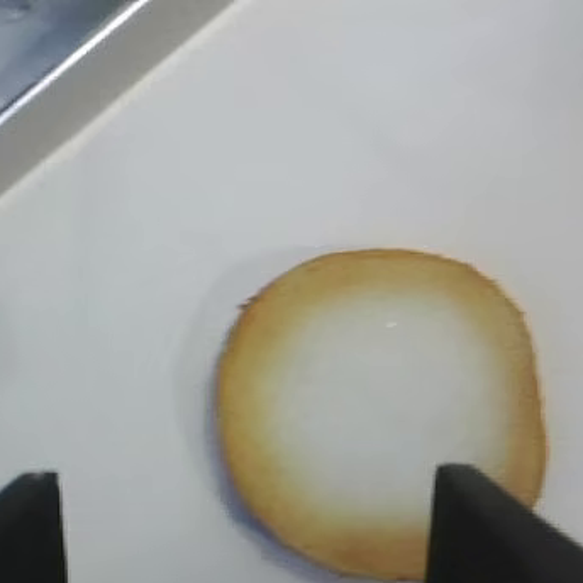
the bun near (377, 409)_width: 3.6 inches
